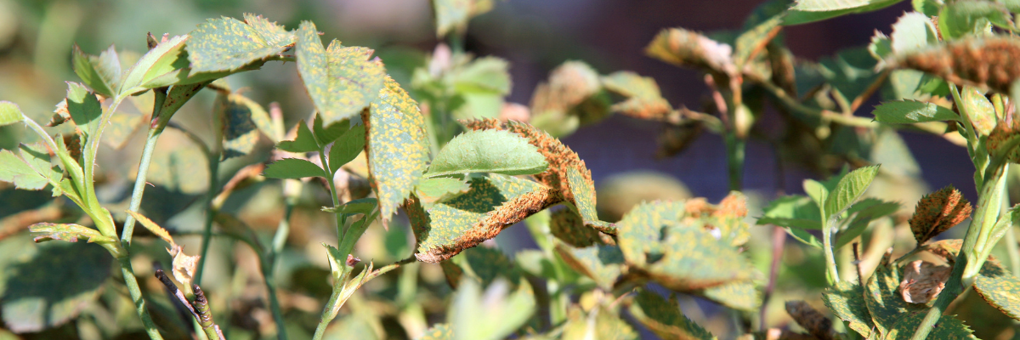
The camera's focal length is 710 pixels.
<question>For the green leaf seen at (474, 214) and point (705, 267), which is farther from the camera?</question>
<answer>The green leaf seen at (474, 214) is more distant.</answer>
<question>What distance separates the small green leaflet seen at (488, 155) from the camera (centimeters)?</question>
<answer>Approximately 17.2 centimeters.</answer>
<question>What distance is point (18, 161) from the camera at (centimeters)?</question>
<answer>Point (18, 161) sits about 17.3 centimeters away.</answer>
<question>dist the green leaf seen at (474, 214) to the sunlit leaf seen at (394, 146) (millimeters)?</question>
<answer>I get 36 millimeters.</answer>
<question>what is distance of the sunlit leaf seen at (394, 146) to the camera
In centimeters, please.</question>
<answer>Its depth is about 15.5 centimeters.</answer>
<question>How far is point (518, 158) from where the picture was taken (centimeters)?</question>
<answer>It's about 17.1 centimeters away.</answer>
